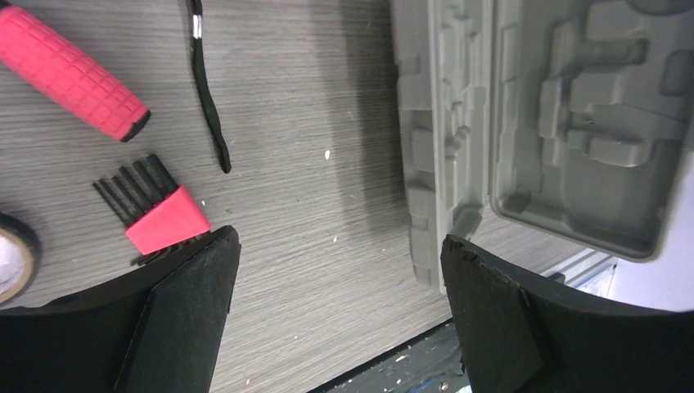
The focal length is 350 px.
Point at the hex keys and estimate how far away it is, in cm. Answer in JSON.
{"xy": [159, 212], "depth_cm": 17.6}
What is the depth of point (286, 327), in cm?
25.1
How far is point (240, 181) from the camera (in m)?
0.20
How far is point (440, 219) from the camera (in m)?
0.21
